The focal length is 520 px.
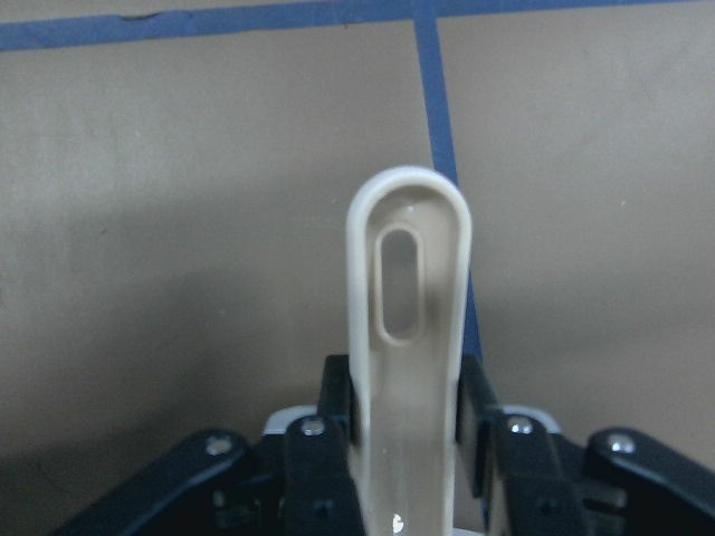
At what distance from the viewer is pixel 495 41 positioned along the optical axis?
0.217 metres

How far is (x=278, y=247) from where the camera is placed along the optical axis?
20.3 cm

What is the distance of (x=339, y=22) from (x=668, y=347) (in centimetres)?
20.1

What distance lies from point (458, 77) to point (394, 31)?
1.26 inches

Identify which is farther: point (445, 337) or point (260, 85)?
point (260, 85)

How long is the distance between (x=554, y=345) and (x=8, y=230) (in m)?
0.220

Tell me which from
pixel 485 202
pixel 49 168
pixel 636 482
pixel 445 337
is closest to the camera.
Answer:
pixel 636 482

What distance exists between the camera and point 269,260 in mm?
203

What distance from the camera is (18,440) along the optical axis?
188 millimetres

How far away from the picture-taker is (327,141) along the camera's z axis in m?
0.206

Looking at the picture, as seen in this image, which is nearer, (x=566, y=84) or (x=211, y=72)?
(x=211, y=72)

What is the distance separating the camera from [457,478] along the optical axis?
21.5 centimetres

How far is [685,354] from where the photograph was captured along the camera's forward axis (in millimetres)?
234

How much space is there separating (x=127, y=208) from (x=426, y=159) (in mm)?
118

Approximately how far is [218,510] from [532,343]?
0.159 metres

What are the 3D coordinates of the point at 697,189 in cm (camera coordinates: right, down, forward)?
(15.3, -3.5, 23.5)

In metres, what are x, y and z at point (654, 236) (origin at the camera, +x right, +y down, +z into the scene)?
(0.130, -0.013, 0.231)

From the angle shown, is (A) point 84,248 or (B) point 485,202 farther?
(B) point 485,202

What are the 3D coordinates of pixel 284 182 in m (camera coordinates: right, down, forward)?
(-0.031, -0.033, 0.203)

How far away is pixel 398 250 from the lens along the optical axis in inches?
8.33

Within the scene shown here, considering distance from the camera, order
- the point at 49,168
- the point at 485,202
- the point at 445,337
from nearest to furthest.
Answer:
the point at 445,337 < the point at 49,168 < the point at 485,202

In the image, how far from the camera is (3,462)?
0.187 m

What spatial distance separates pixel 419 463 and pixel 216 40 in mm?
170
